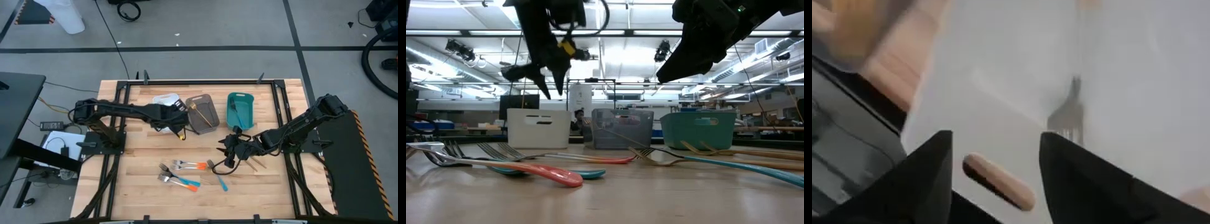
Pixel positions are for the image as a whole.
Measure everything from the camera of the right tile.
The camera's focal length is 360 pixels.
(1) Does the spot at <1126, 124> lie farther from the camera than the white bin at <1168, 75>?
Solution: yep
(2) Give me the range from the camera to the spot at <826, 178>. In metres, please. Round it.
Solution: 2.89m
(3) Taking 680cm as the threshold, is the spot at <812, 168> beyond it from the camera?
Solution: nope
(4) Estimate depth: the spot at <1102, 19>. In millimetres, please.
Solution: 192mm
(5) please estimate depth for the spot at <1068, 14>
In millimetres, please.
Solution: 198mm
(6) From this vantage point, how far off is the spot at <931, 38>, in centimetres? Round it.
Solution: 25cm
